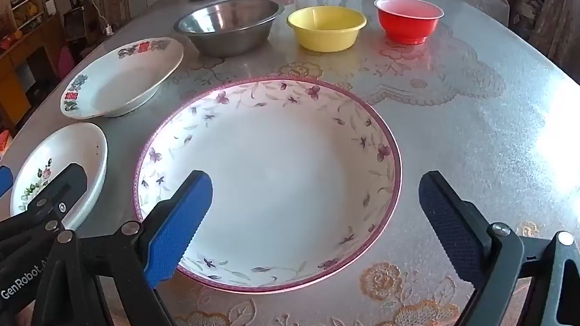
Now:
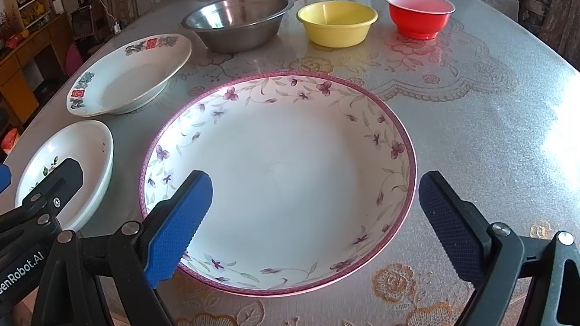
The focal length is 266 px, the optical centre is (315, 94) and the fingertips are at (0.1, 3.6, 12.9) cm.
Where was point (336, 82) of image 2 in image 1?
[325, 87]
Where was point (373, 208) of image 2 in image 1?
[360, 209]
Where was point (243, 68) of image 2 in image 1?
[234, 72]
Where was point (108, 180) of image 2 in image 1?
[102, 182]
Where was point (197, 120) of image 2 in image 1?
[188, 123]
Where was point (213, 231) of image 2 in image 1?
[208, 231]
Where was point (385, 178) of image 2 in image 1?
[371, 180]
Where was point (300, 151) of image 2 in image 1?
[290, 153]
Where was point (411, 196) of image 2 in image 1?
[396, 197]
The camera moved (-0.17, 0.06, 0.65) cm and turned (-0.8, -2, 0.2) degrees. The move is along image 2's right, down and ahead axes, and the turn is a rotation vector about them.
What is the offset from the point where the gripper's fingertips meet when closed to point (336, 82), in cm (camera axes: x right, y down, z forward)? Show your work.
Same point in image 1: (325, 87)
Lens distortion: small
Corrected for the turn = (325, 87) rotated by (0.8, 2, -0.2) degrees = (334, 83)
Disparity in x = 334 − 336 = -2 px, too small to triangulate
Estimated depth ≈ 24.7 cm
Right of the camera = (x − centre x) × depth ÷ focal length = (336 − 315) × 24.7 ÷ 266 = 1.9 cm
Down from the camera = (y − centre y) × depth ÷ focal length = (82 − 94) × 24.7 ÷ 266 = -1.1 cm
From the fingertips = (right, down, depth) − fingertips = (1.9, -1.1, 24.7) − (0.1, 3.6, 12.9) = (1.8, -4.7, 11.8) cm
Would closing now pinch that exact spot? no
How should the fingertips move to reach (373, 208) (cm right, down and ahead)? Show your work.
Same point in image 1: (360, 209)
Lens distortion: small
Corrected for the turn = (360, 209) rotated by (0.8, 2, -0.2) degrees = (370, 205)
Disparity in x = 370 − 373 = -3 px, too small to triangulate
Estimated depth ≈ 16.1 cm
Right of the camera ≈ 3.8 cm
Down from the camera ≈ 7.5 cm
From the fingertips = (right, down, depth) − fingertips = (3.8, 7.5, 16.1) − (0.1, 3.6, 12.9) = (3.7, 3.9, 3.2) cm
Would closing now pinch that exact spot? no
